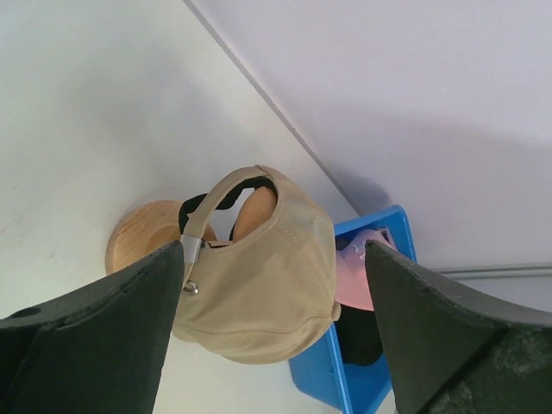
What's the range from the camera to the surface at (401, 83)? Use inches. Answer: 23.1 inches.
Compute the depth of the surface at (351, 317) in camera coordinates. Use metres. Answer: 0.577 metres.
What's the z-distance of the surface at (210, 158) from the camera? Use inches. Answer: 21.2 inches.
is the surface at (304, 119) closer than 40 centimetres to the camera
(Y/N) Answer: N.
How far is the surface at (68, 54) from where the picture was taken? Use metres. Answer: 0.401 metres.
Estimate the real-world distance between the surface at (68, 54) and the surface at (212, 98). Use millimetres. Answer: 216 millimetres.
